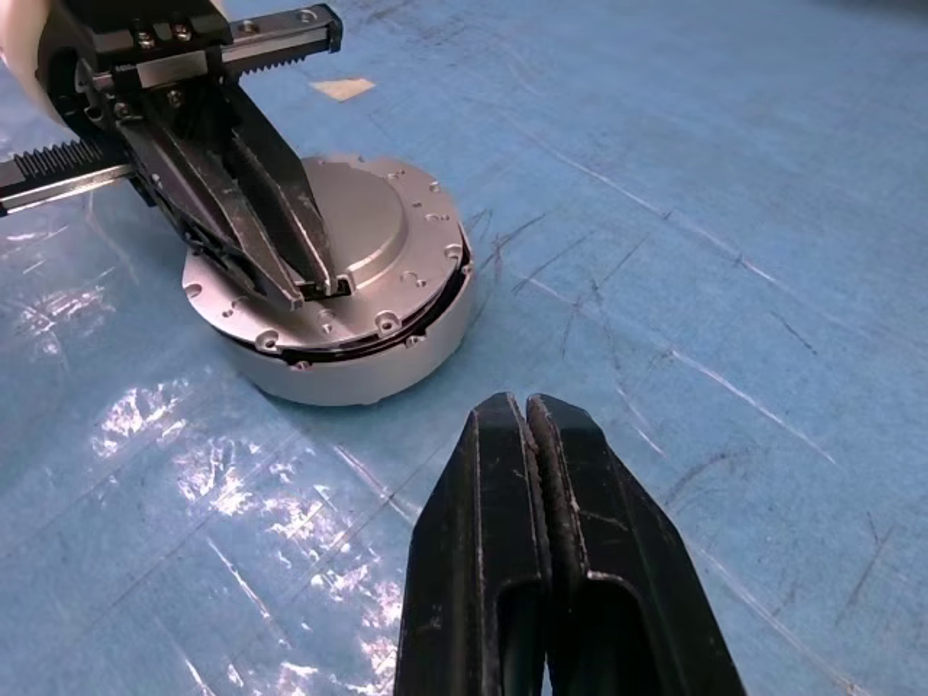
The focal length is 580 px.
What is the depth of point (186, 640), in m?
0.166
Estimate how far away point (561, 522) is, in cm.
6.7
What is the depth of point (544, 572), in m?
0.060
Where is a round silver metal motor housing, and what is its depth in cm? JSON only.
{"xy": [353, 348], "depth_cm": 17.6}
